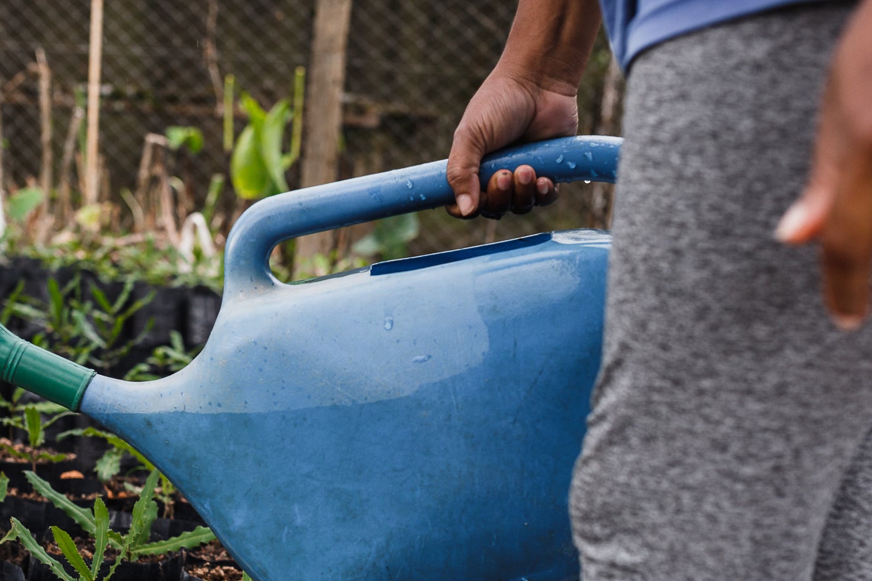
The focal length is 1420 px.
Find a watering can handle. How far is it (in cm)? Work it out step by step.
Pixel: (391, 199)
Edges: (228, 244), (618, 141)
Size in the image = sqrt((618 - 228)**2 + (244 - 141)**2) = 403 px
Real size ~ 25.5 cm
Depth = focal length * real size / size in the image = 1420 * 25.5 / 403 = 89.9 cm
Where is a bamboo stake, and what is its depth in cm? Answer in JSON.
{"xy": [94, 91], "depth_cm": 299.3}
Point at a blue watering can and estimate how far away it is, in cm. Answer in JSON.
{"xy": [343, 398], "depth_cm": 83.7}
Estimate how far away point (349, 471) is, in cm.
84.5
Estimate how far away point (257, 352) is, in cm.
84.9
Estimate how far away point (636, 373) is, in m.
0.65
